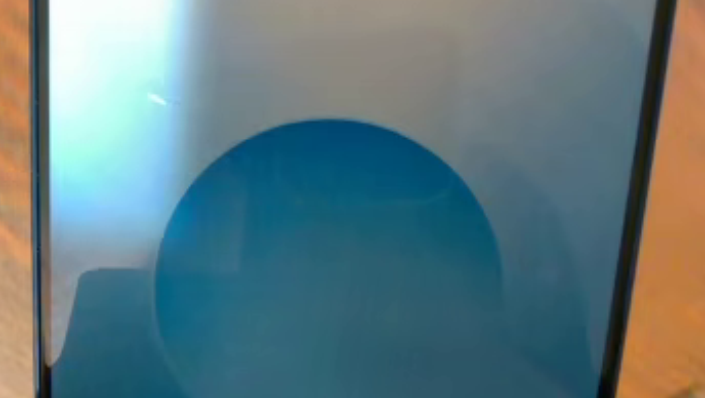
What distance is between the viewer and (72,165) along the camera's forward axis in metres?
0.077

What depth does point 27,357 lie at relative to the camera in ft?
0.655

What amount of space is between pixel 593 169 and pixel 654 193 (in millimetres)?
233

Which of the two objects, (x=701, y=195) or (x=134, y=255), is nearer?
(x=134, y=255)

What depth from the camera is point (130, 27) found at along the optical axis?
0.248ft

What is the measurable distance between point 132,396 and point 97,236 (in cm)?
2.1

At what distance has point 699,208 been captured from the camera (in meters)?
0.301

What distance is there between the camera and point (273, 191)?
0.078 meters

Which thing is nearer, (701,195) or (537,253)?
(537,253)

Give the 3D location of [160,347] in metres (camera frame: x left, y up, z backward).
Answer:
(0.024, -0.018, -0.080)

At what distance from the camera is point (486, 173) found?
0.079 m

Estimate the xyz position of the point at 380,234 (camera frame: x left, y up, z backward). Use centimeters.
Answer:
(-0.3, -0.4, -7.9)

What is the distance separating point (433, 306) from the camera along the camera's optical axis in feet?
0.266

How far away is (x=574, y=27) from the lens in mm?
77

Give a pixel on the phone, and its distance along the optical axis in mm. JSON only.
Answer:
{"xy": [347, 288], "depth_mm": 80}

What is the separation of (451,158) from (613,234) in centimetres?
2.1
